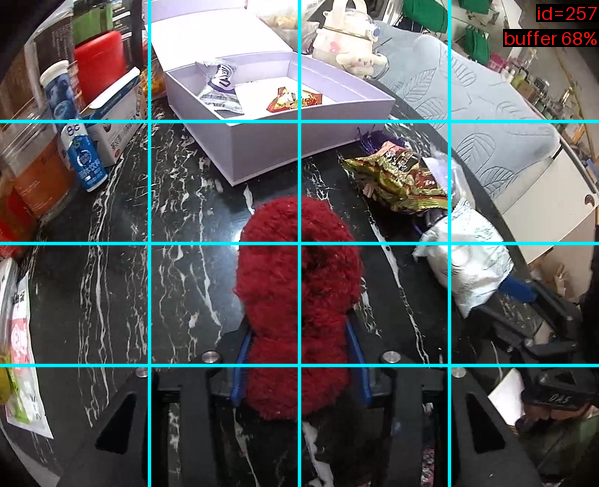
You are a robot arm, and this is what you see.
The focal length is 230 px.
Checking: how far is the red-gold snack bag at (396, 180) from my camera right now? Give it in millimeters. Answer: 157 millimetres
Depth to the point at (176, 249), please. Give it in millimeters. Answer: 150 millimetres
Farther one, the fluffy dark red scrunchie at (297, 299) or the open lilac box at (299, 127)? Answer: The open lilac box
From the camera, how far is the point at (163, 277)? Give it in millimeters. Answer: 139 millimetres
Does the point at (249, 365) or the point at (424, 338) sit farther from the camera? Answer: The point at (424, 338)
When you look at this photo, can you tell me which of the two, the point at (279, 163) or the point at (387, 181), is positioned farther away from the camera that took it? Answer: The point at (279, 163)
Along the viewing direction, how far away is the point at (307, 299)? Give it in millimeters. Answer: 97 millimetres
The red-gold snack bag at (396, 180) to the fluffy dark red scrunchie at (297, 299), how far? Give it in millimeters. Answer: 124 millimetres
